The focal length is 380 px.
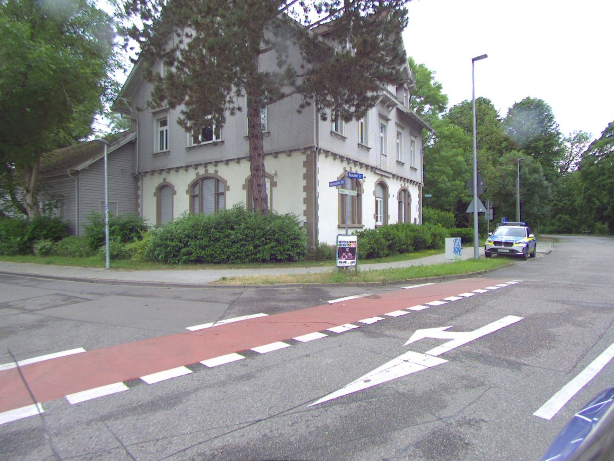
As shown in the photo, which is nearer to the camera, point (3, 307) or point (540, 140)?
point (3, 307)

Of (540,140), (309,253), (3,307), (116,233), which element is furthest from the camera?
(540,140)

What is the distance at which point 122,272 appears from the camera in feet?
40.1

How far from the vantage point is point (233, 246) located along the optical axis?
13616mm

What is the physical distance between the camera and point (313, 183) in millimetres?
16547

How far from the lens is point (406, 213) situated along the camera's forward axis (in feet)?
90.9

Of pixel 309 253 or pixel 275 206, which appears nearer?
pixel 309 253

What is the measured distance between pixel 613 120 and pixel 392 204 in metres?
78.9

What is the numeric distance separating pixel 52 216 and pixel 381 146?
19.2 meters

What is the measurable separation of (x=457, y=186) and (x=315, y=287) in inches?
1215

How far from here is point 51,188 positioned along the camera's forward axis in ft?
72.9

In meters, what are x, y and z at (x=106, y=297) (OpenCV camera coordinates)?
(-4.67, 1.50, 8.57)

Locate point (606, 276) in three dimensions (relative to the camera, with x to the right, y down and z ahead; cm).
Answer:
(872, 129, 1177)

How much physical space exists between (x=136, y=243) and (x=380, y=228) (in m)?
11.3

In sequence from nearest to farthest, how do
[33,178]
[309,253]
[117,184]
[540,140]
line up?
[309,253]
[33,178]
[117,184]
[540,140]

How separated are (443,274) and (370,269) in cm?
215

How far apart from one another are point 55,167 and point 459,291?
22.7 metres

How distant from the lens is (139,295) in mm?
8866

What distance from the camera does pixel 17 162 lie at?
1848 centimetres

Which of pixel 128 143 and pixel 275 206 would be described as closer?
pixel 275 206

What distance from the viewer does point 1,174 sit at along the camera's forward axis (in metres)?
19.8

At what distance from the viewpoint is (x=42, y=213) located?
20.6 m

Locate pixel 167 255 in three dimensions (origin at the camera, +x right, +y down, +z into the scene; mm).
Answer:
(-5161, 893, 13764)
